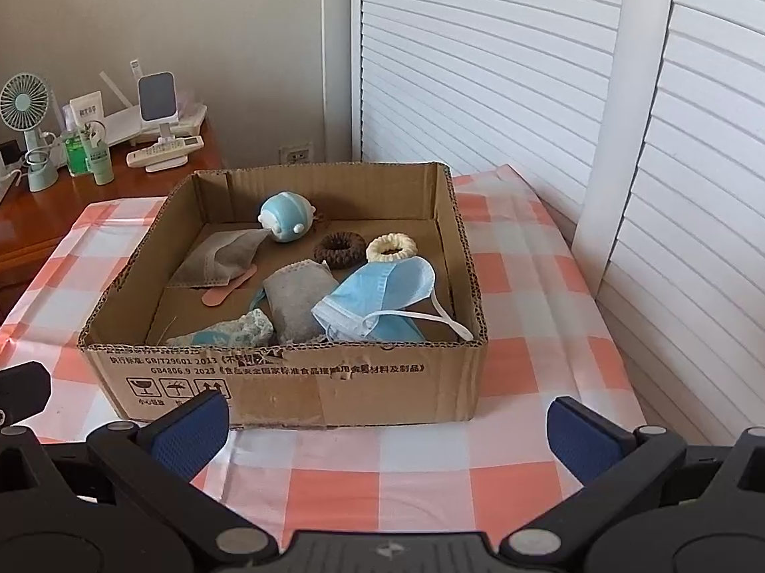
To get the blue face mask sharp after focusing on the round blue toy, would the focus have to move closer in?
Yes.
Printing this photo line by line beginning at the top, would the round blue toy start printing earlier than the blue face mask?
Yes.
